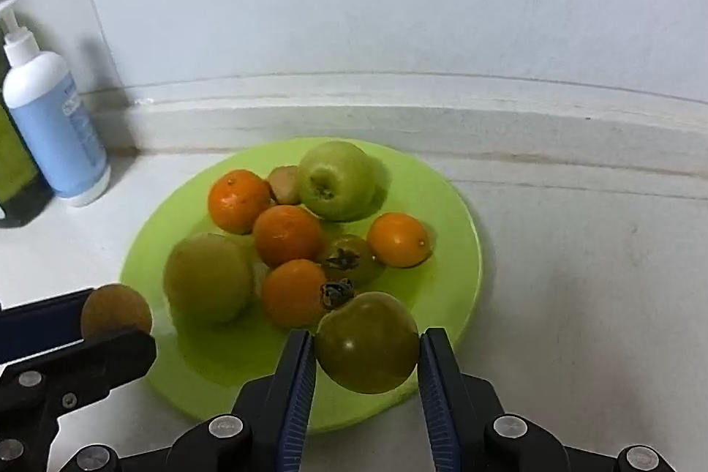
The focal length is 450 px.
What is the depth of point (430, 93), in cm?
32.6
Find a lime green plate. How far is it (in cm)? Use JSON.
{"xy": [456, 230], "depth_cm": 26.7}
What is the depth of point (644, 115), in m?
0.299
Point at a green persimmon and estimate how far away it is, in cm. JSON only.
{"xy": [366, 352], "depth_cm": 11.2}
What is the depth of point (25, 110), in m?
0.266
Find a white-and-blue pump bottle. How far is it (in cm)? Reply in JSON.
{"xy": [53, 120], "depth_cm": 28.4}
